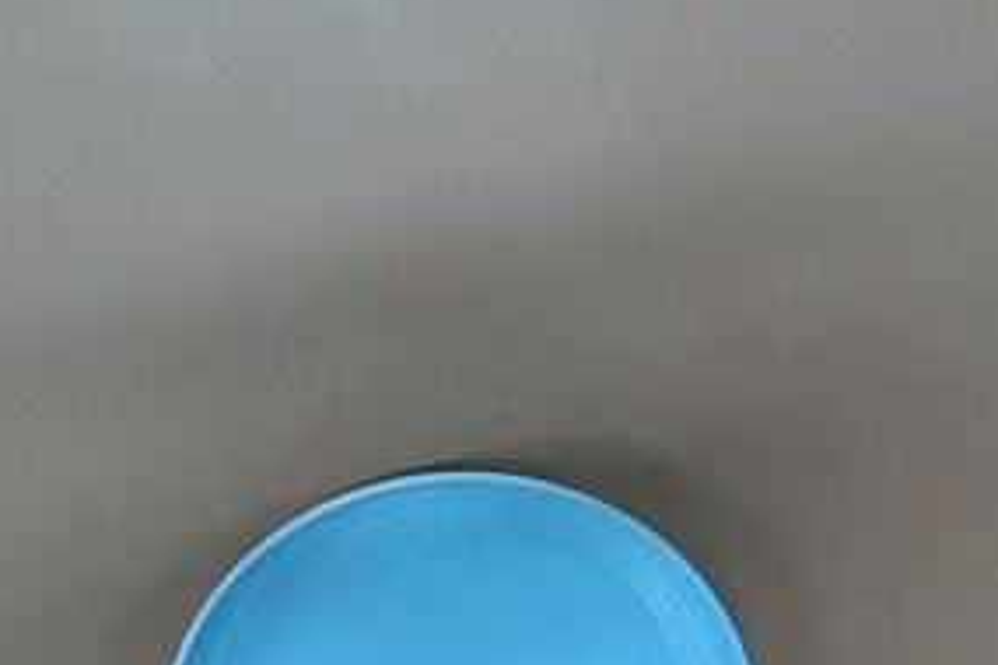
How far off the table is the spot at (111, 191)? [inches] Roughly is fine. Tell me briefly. It's 0 in up.
